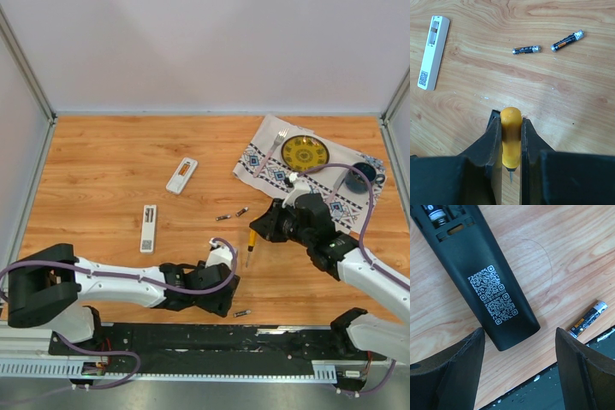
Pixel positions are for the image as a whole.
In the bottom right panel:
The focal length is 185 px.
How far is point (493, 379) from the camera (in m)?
0.170
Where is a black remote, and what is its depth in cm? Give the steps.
Position in the image: (482, 268)
Edges: (452, 280), (500, 249)
Size in the image = sqrt((500 - 452)^2 + (280 - 249)^2) = 57 px
Actual size ≈ 3.8 cm
Depth = focal length * actual size / size in the image = 185 * 3.8 / 57 = 12.3 cm
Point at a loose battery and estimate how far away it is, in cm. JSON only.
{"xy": [587, 319], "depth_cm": 16.2}
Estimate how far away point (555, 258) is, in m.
0.147
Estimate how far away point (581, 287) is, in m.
0.161
